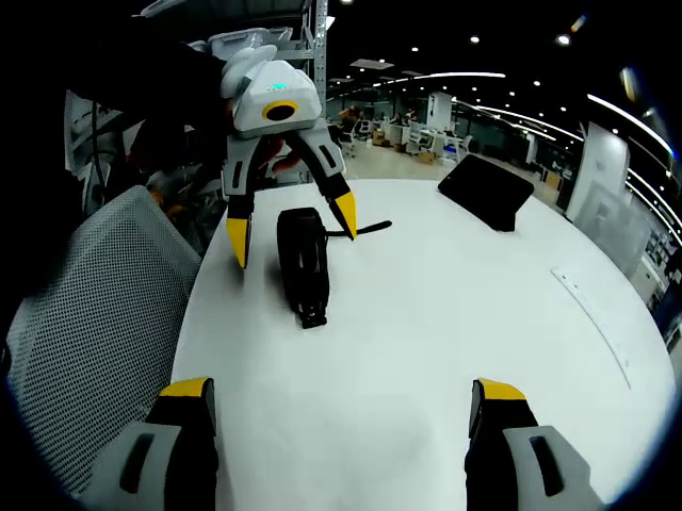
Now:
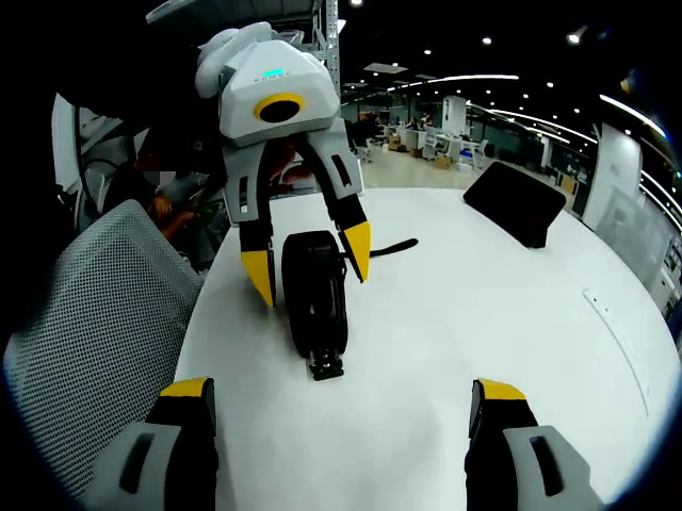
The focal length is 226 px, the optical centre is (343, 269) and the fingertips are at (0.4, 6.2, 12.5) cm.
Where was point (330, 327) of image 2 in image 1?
[315, 278]
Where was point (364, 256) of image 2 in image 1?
[352, 219]
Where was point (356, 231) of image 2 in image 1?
[343, 200]
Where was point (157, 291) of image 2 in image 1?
[162, 266]
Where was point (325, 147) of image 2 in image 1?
[313, 139]
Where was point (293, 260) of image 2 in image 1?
[286, 226]
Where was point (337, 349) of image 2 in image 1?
[321, 302]
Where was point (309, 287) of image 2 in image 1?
[299, 245]
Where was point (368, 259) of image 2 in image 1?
[354, 224]
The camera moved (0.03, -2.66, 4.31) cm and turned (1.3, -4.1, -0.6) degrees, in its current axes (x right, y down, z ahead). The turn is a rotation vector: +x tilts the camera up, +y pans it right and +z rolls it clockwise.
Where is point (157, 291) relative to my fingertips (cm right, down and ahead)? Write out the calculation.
Same point in image 1: (162, 266)
Lens distortion: too large to triangulate
Depth by eye ≈ 20.4 cm
Right of the camera ≈ -22.6 cm
Down from the camera ≈ 2.7 cm
Offset = (right, down, depth) - fingertips = (-22.6, 2.7, 20.4) - (0.4, 6.2, 12.5) = (-23.0, -3.5, 7.9) cm
Would closing now pinch that exact spot? no
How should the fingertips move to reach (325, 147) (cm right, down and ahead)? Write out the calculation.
Same point in image 1: (313, 139)
Lens distortion: too large to triangulate
Depth by eye ≈ 14.4 cm
Right of the camera ≈ -1.3 cm
Down from the camera ≈ -8.7 cm
Offset = (right, down, depth) - fingertips = (-1.3, -8.7, 14.4) - (0.4, 6.2, 12.5) = (-1.7, -14.9, 1.9) cm
Would closing now pinch that exact spot? no
